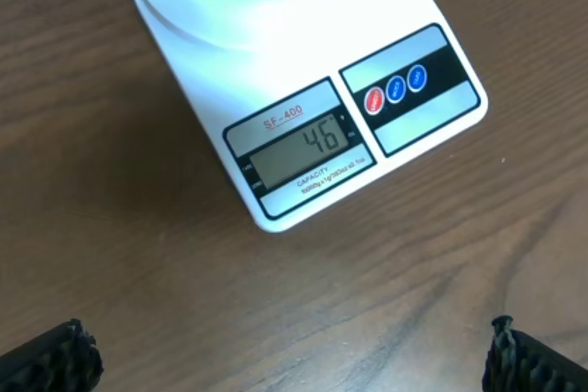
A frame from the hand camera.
Q: The display at (317, 141) — how wide is it in reality (metres)?
A: 0.020 m
Q: what is distance of the display at (317, 141) to the camera
In metres, please.
A: 0.249 m
Q: What's the as-the-crow-flies distance from the white scale at (325, 72) to the display at (317, 141) (metres)?
A: 0.039 m
Q: The white scale at (325, 72) is how far from the camera (metres)?
A: 0.252 m
Q: What's the real length of the display at (317, 141), longest dimension (metres)?
A: 0.051 m
